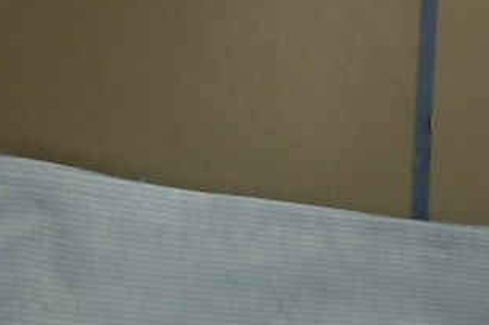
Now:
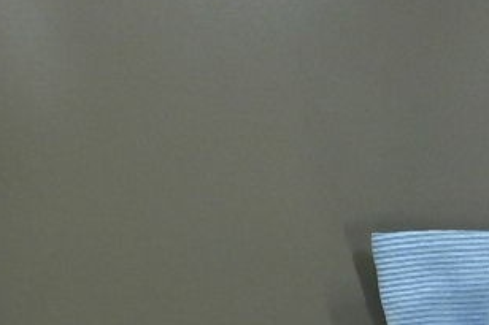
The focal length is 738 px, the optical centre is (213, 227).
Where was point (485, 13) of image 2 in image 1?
out of view
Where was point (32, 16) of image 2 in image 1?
out of view
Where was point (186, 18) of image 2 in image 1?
out of view
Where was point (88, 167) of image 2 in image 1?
out of view
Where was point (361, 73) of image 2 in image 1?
out of view
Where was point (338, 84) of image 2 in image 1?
out of view
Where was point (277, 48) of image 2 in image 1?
out of view
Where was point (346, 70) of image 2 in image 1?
out of view
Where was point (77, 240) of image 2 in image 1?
out of view
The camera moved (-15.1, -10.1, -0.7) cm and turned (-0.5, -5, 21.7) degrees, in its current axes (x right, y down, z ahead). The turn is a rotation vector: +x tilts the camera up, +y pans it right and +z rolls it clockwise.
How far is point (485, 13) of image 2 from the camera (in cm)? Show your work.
Match in image 1: out of view, so can't triangulate
Depth ≈ 37.0 cm
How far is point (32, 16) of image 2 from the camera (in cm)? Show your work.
Match in image 1: out of view, so can't triangulate
Depth ≈ 33.0 cm
